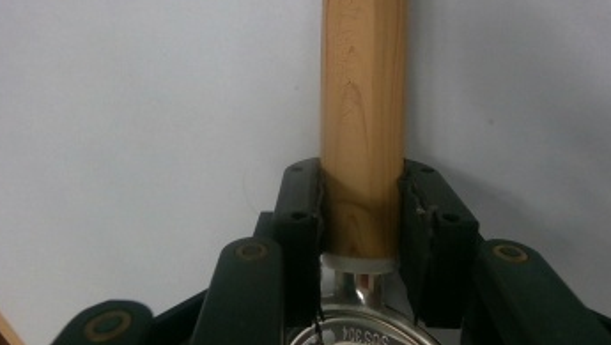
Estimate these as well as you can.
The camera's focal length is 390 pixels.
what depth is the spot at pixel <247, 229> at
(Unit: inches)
5.0 inches
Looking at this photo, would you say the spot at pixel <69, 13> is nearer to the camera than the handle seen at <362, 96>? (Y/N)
N
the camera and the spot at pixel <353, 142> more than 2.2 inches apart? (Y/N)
Y
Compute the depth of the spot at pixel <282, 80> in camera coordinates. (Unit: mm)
120 millimetres
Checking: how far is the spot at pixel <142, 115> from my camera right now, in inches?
5.2 inches
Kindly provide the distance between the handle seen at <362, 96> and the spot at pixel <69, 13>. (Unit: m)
0.113 metres
